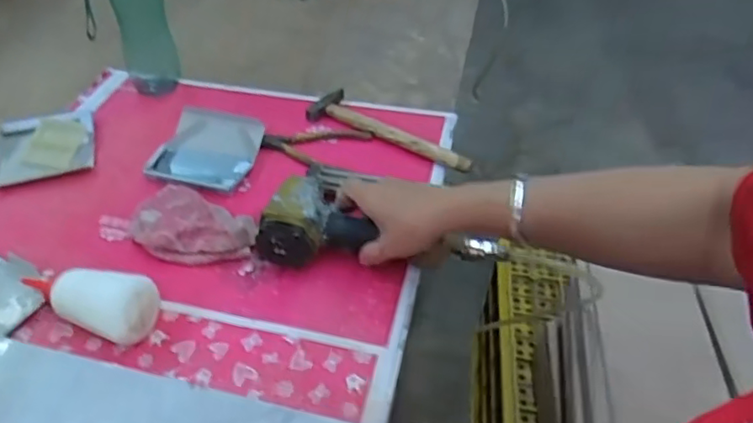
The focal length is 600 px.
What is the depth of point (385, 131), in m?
0.81
